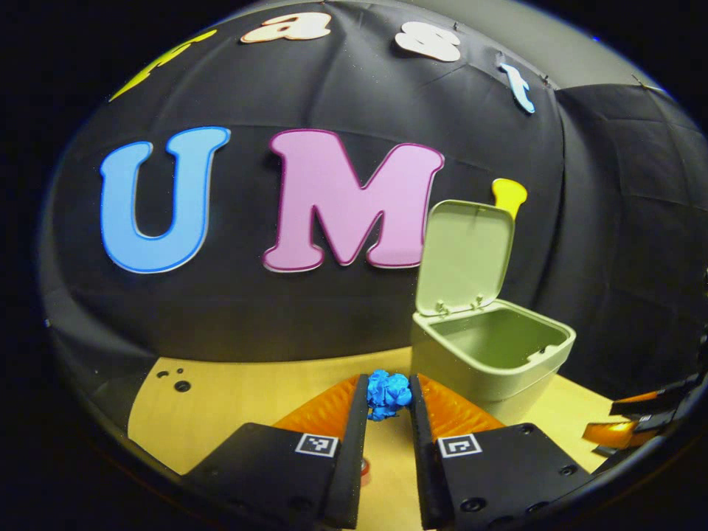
Between the pale green bin near (494, 361) and the blue crumpled paper ball near (388, 394), how far is it?
Answer: The distance is about 42.3 cm.
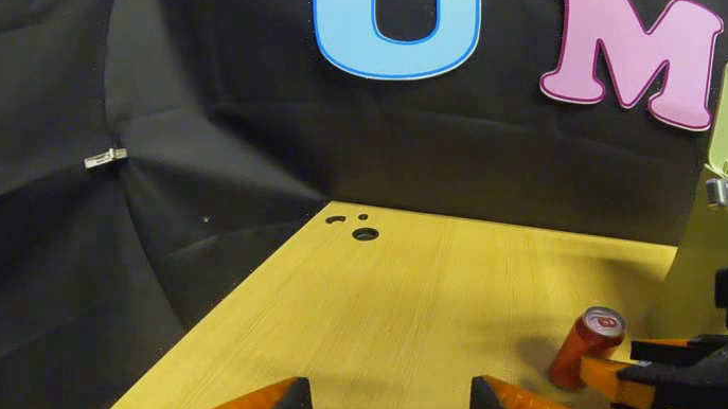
Between the spot at pixel (305, 110) and the can near (585, 347), how far is it?
Answer: The distance is about 63.3 cm.
